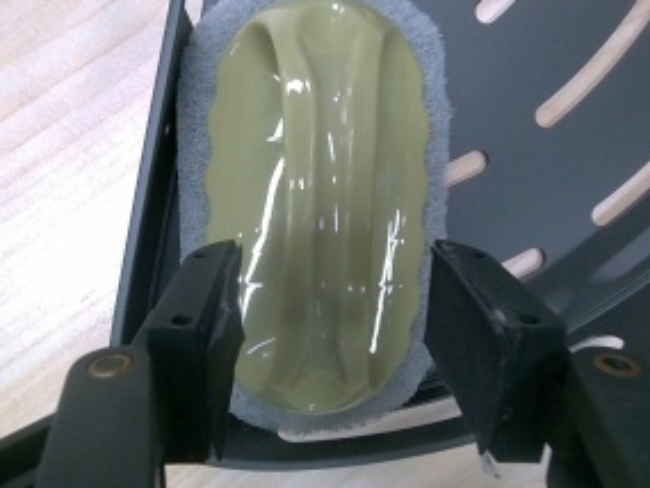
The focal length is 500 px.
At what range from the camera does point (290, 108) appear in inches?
4.15

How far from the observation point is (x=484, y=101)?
0.173 meters

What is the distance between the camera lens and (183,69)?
14.2 cm

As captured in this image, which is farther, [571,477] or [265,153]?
[265,153]

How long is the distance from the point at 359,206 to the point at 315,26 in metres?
0.044

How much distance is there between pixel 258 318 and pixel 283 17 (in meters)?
0.069

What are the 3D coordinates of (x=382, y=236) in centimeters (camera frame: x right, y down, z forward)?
(1.5, -0.2, 13.4)

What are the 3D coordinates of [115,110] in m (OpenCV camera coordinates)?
(-0.069, -0.044, 0.158)

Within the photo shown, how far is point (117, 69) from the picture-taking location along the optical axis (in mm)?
156

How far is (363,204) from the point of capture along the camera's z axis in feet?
0.424

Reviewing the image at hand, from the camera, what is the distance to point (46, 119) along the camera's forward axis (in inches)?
6.13

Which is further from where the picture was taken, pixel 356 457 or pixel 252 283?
pixel 356 457

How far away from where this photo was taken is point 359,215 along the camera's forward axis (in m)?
0.130

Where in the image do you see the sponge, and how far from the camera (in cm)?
(322, 190), 10.9 cm

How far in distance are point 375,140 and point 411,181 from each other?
2.1 cm

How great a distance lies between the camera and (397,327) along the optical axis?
140mm

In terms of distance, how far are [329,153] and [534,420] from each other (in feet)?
0.208

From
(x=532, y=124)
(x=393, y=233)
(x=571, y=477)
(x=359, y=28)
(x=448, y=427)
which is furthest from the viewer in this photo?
(x=532, y=124)
